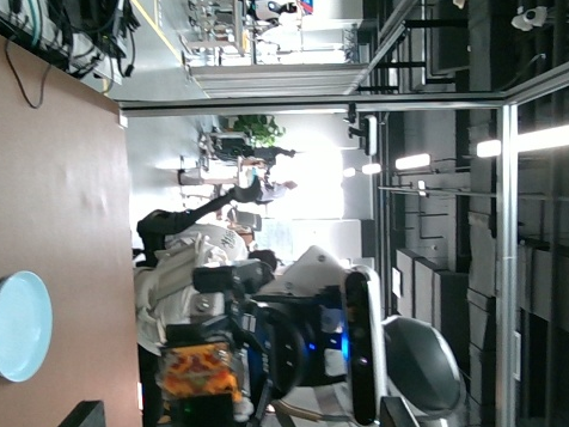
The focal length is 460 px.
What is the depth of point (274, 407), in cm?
32.5
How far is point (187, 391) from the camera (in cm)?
25.1
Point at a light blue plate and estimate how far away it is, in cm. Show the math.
Position in the image: (17, 323)
Opposite edges: (17, 273), (17, 380)
Span in the image = 380 - 273 = 107 px
Real span ~ 18.3 cm
Depth = focal length * real span / span in the image = 460 * 18.3 / 107 = 78.7 cm
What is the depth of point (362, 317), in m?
0.320
